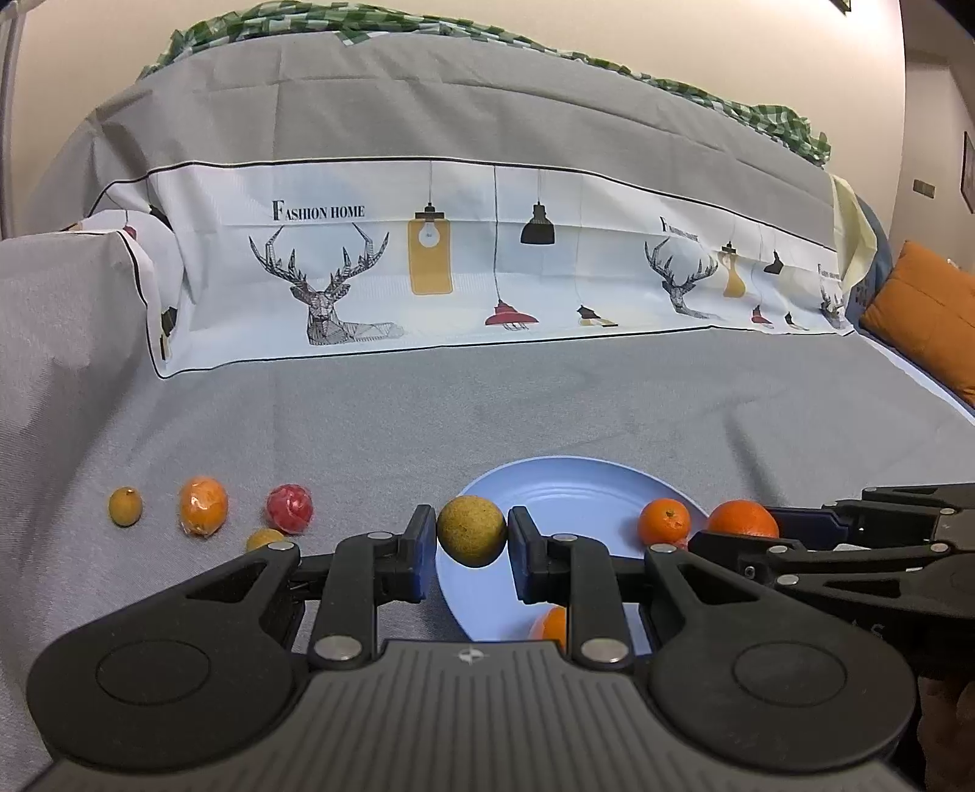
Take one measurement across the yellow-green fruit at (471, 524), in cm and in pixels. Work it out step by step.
Physical size: about 2.3 cm
Edges: (471, 495), (471, 567)
Size in pixels = 567 - 495 = 72 px
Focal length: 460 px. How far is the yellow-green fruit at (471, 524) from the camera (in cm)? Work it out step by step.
Depth = focal length * physical size / size in pixels = 460 * 2.3 / 72 = 14.7 cm
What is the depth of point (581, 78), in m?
0.600
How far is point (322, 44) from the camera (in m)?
0.464
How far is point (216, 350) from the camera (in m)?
0.474
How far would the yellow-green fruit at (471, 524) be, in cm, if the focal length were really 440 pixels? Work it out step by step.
Depth = focal length * physical size / size in pixels = 440 * 2.3 / 72 = 14.1 cm
